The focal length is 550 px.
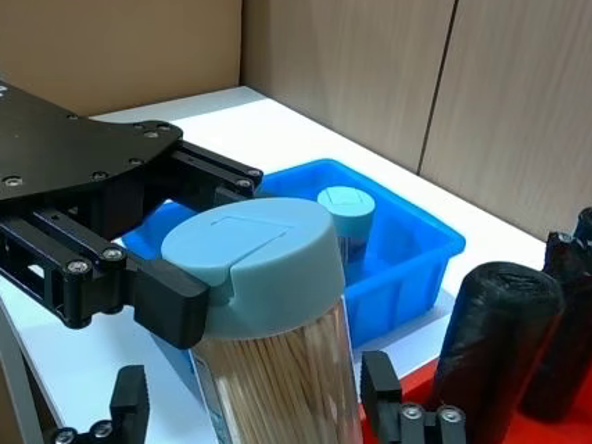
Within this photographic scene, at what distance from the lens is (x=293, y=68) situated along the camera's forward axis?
0.836 meters

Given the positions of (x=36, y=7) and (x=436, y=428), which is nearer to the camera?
(x=436, y=428)

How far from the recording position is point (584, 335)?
1.172 ft

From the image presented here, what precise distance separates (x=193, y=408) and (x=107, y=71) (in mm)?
559

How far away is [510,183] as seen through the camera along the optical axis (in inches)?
24.36

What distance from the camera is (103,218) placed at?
169 mm

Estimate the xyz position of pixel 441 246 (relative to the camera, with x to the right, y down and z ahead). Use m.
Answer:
(0.121, 0.020, 0.475)

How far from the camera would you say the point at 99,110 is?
0.788 m

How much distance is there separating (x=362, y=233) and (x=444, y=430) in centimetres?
33.6

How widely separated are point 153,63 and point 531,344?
704 millimetres

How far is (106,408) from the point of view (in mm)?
372

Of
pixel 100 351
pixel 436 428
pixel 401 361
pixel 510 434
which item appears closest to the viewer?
pixel 436 428

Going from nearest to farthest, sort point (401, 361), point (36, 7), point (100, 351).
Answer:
point (100, 351), point (401, 361), point (36, 7)

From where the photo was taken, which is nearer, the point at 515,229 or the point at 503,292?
the point at 503,292

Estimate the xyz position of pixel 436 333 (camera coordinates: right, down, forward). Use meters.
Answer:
(0.116, 0.093, 0.473)

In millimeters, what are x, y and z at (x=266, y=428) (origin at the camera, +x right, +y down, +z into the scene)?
(-8, 57, 154)

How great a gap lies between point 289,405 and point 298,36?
73.0 cm

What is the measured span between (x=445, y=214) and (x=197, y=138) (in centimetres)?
34.6

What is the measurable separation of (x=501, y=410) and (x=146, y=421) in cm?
19.9

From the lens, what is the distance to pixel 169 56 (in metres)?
0.823

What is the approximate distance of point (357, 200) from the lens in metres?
0.472

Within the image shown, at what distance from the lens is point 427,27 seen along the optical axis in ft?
2.090

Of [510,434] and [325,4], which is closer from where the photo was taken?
[510,434]
